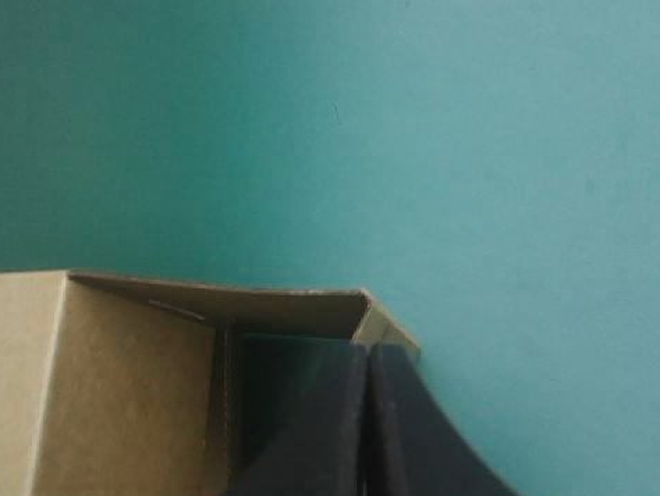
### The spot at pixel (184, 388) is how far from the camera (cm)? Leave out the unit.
38.4

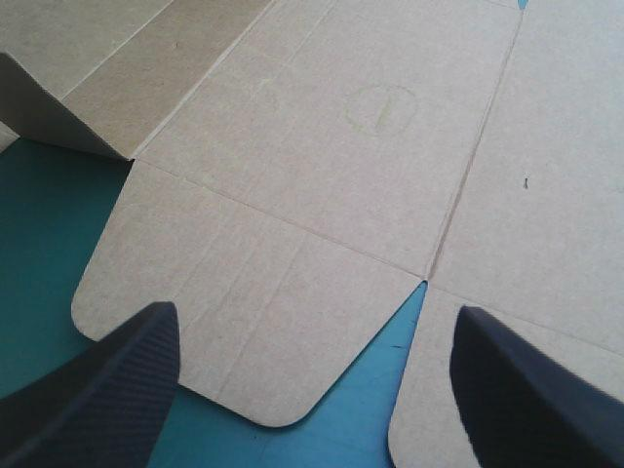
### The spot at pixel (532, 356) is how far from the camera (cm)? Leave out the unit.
9.4

